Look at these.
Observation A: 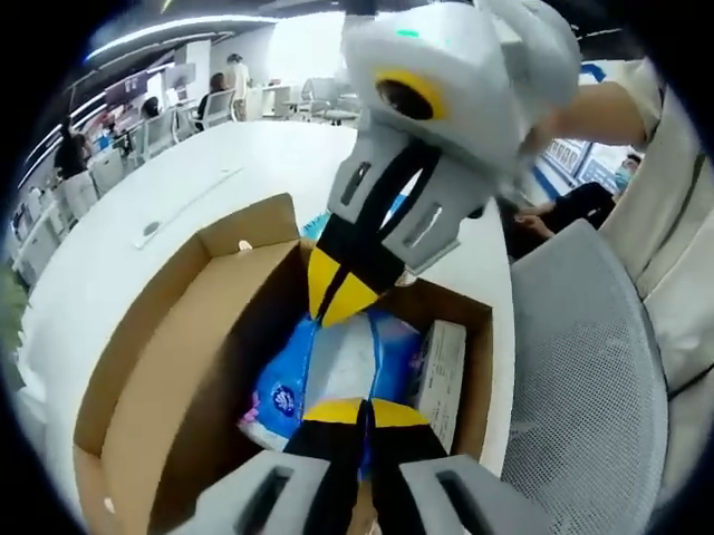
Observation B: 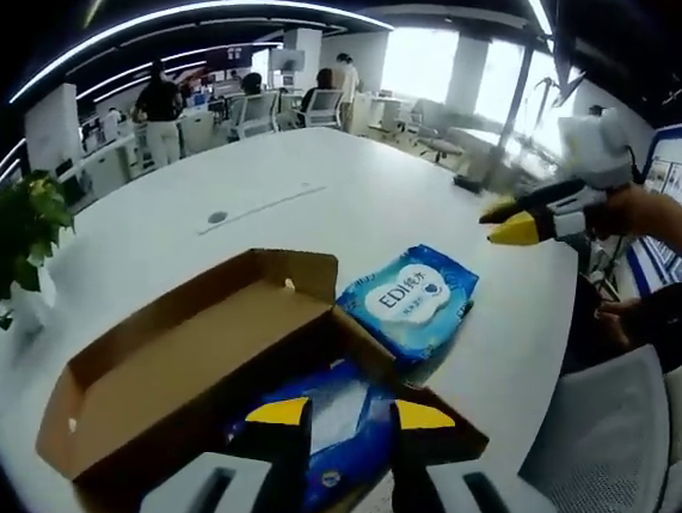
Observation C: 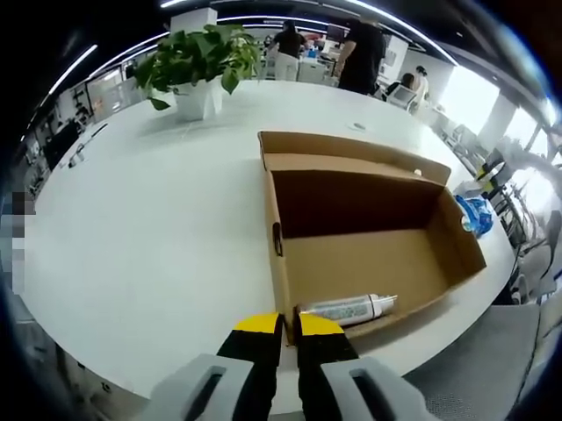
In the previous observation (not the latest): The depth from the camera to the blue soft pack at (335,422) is 0.147 metres.
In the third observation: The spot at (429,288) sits 0.215 metres from the camera.
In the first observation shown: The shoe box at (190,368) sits 0.105 metres from the camera.
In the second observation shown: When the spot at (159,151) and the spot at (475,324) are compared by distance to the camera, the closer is the spot at (475,324).
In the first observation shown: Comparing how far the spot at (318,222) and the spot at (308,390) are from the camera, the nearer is the spot at (308,390).
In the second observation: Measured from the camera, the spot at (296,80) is 3.016 metres away.
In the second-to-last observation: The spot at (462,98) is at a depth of 3.265 metres.
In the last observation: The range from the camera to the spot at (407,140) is 0.517 metres.
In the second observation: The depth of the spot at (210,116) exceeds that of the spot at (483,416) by 2.037 metres.
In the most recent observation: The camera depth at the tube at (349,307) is 0.167 metres.
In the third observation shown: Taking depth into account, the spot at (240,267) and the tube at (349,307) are 0.131 metres apart.
